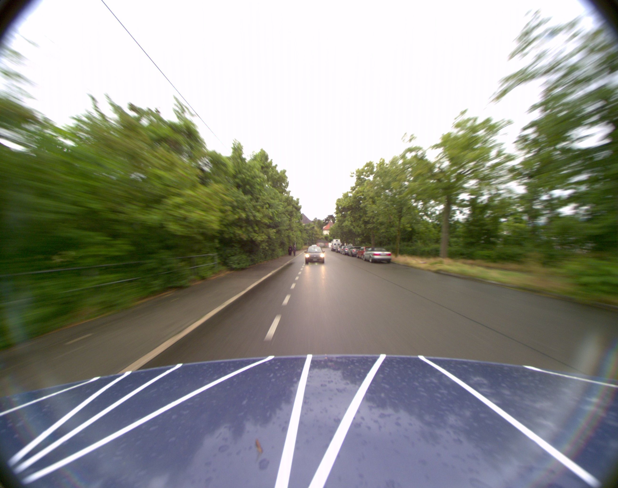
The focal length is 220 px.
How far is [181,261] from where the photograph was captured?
793 centimetres

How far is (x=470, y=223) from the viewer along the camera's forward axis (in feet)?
55.8

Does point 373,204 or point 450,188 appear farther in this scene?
point 373,204

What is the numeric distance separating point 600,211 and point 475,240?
28.1 feet

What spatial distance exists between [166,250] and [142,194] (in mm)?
2141

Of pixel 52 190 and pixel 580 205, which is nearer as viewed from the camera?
pixel 52 190

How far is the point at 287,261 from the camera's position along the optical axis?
70.0ft

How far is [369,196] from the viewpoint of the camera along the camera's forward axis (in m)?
22.2

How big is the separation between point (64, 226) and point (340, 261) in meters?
18.8

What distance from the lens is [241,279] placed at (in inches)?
410

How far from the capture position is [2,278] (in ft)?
10.8

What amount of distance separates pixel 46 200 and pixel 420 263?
17348mm

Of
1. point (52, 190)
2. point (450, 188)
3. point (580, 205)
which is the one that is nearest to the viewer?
point (52, 190)

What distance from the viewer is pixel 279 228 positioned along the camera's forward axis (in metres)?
15.1

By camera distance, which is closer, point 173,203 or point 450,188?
point 173,203

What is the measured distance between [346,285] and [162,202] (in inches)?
265

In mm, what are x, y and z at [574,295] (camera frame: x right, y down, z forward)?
(6826, 1257, 5612)

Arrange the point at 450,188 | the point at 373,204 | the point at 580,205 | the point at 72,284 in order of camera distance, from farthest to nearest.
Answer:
the point at 373,204 → the point at 580,205 → the point at 450,188 → the point at 72,284

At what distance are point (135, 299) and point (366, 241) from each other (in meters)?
51.9

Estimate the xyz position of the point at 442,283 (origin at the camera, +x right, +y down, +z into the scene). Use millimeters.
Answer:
(5690, 1588, 9315)

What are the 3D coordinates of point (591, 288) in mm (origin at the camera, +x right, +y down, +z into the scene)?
(6922, 1044, 5349)

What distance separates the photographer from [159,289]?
675 centimetres

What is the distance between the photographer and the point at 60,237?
4.27 meters
